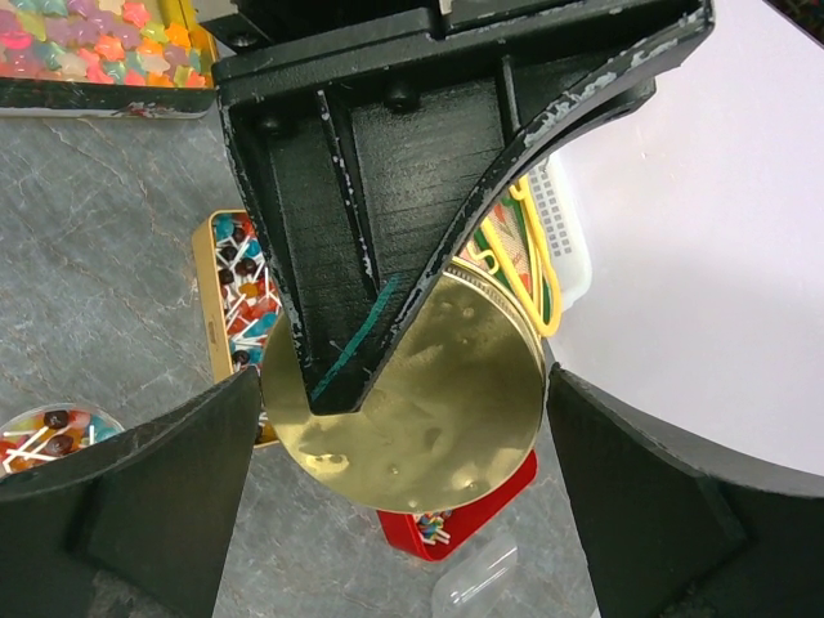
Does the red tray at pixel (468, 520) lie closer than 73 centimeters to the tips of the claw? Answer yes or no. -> yes
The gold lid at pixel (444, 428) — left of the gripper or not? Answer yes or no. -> no
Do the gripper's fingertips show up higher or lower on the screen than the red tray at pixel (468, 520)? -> higher
